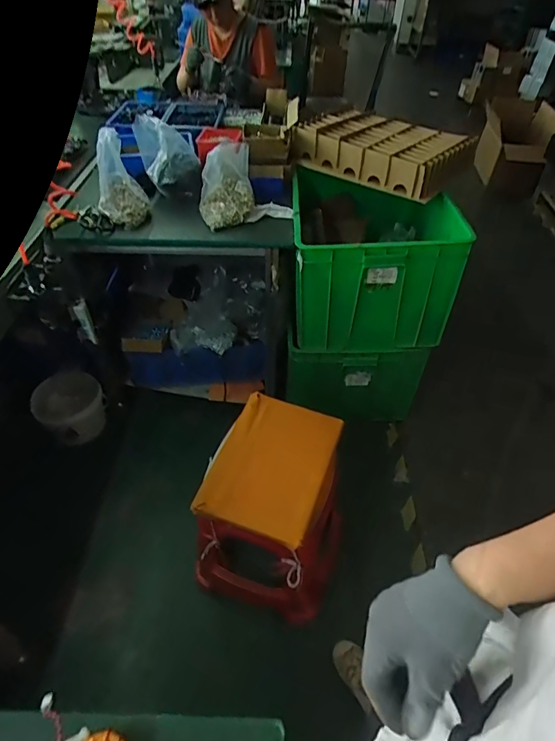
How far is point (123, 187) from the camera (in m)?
1.075
